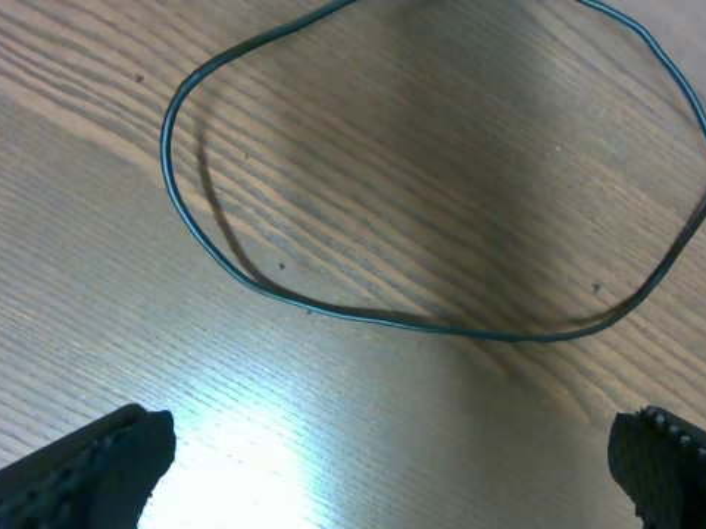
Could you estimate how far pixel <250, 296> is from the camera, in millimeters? 260
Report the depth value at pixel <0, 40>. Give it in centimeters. 25.4
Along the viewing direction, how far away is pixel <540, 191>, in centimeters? 27.7
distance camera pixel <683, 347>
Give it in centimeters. 28.1
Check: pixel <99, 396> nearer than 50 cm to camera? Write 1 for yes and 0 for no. 1
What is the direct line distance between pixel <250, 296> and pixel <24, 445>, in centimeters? 13.0
